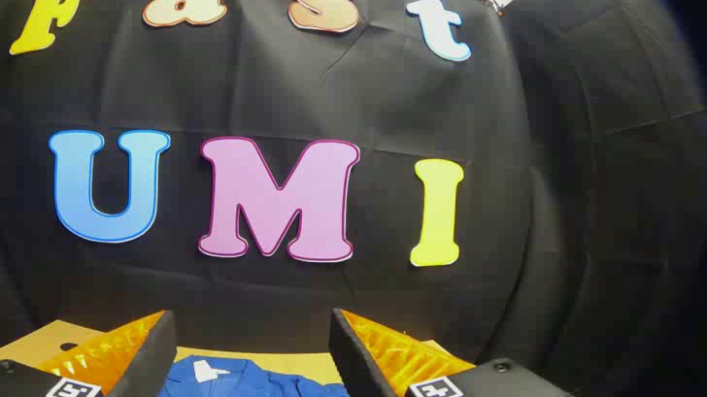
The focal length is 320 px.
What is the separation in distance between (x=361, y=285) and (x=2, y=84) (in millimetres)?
1200

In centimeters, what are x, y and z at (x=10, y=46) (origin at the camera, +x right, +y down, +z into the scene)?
(-94.2, -52.4, 36.6)

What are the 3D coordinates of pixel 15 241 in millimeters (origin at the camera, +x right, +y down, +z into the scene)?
(-840, 154, 437)

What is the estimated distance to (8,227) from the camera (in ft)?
1.397

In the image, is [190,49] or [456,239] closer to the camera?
[190,49]

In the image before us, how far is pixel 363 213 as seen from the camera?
0.748 meters

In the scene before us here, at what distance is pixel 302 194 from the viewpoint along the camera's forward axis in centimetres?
70.1

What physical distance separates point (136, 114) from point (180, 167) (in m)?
0.196

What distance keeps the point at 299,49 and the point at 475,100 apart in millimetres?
558

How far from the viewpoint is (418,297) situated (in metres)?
0.815

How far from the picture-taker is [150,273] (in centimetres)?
62.1

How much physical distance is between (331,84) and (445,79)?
1.215 feet

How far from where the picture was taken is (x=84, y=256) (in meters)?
0.559

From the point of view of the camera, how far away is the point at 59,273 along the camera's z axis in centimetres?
51.9

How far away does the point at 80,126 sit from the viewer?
533mm

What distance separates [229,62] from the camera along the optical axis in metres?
0.663

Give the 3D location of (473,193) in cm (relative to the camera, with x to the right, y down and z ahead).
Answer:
(35.1, -1.1, 85.6)

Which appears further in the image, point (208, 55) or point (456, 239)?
point (456, 239)

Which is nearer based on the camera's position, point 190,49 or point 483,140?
point 190,49

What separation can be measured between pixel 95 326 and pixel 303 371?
0.592 metres

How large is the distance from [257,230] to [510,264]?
795 millimetres
